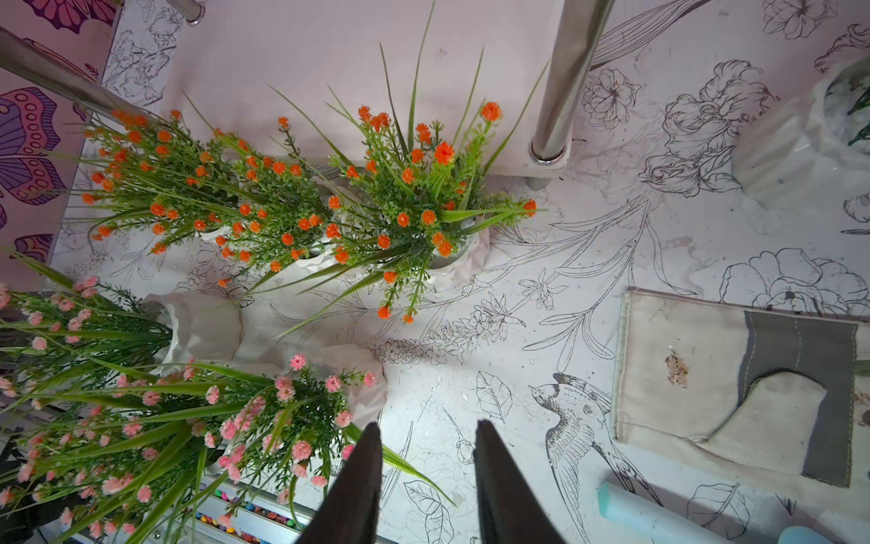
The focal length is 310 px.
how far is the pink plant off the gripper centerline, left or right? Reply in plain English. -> It comes to 12.2 cm left.
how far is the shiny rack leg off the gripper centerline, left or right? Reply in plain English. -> It comes to 8.2 cm right.
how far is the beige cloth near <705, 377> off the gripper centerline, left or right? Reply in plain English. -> It comes to 24.0 cm right.
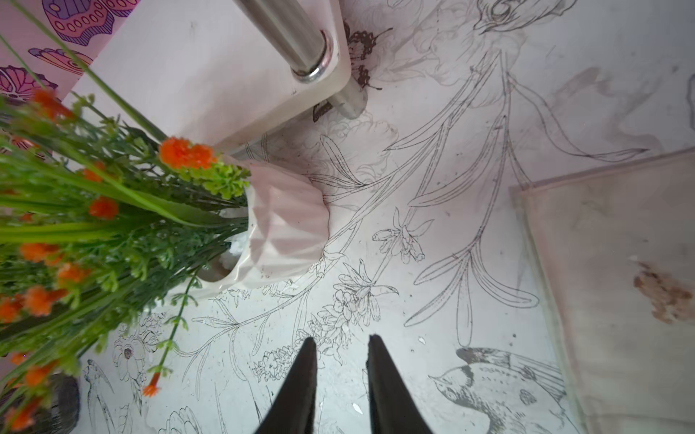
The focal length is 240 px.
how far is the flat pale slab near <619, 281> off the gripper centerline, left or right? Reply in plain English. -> It comes to 14.0 cm right.
